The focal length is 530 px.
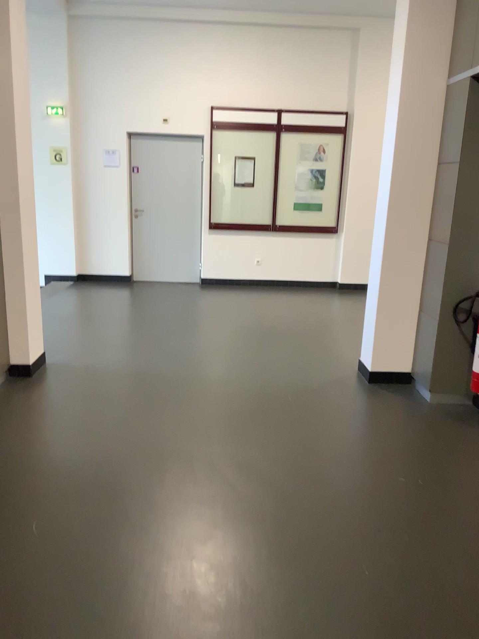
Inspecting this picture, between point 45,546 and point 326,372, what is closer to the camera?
point 45,546

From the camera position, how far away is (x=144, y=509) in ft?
7.73

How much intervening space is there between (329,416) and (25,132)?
276 centimetres

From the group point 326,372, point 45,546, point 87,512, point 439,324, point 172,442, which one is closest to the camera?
point 45,546

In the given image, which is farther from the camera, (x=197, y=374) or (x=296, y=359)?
(x=296, y=359)

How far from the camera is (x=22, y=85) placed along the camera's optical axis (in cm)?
351

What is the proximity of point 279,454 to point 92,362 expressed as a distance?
1959mm

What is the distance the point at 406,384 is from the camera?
396cm

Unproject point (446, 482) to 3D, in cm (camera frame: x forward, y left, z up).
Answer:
(268, -104, -83)

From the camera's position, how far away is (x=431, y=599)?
1.92 meters

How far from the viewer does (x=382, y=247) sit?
380 cm

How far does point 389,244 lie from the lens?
3.77 metres

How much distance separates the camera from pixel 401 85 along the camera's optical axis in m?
3.49

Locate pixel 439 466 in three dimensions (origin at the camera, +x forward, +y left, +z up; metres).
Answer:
(2.83, -1.06, -0.79)

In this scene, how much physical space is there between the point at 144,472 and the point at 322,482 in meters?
0.88

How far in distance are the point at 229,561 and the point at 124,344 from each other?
2.89 metres

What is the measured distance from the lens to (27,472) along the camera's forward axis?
2619 millimetres

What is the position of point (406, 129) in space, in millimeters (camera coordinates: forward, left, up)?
(3564, -1113, 1258)

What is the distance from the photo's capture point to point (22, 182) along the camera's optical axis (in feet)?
11.8

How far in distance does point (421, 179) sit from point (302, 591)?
9.17 feet

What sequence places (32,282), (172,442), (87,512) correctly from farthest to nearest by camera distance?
(32,282) → (172,442) → (87,512)

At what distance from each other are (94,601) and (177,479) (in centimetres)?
82

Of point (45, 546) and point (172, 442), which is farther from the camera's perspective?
point (172, 442)
